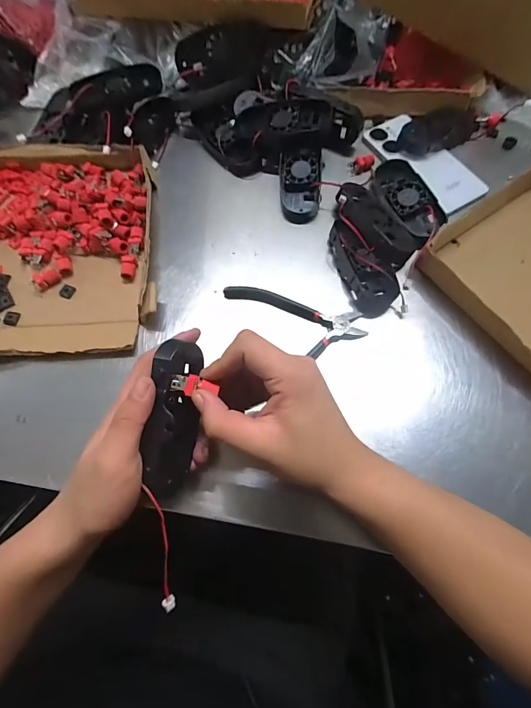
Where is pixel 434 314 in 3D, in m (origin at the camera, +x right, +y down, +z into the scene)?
(0.177, -0.042, 0.363)

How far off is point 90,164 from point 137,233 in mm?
130

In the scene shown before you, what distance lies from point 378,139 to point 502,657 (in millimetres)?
534

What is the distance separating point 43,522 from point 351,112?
513mm

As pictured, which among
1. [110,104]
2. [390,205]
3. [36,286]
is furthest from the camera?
[110,104]

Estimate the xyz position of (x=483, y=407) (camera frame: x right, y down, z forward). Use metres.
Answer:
(0.204, 0.050, 0.325)

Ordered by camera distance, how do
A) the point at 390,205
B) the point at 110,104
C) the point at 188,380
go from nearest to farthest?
the point at 188,380 < the point at 390,205 < the point at 110,104

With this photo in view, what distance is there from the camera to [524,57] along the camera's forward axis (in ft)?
1.547

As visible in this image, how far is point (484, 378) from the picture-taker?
13.15 inches

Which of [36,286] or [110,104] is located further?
[110,104]

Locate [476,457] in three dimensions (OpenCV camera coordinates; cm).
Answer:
(18.9, 9.3, 31.2)

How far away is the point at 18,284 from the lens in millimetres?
378

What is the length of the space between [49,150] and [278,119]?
0.932 ft

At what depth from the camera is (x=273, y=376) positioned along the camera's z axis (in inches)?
8.71

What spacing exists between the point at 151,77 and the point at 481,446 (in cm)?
58.8

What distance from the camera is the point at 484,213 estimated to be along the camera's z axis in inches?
15.92

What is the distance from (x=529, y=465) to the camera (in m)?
0.309

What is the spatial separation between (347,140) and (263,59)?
168 mm

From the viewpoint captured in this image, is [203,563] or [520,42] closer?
[203,563]

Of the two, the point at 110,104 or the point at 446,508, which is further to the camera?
the point at 110,104

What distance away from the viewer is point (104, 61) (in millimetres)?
473

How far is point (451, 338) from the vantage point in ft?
1.155

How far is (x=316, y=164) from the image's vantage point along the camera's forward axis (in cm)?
41.4
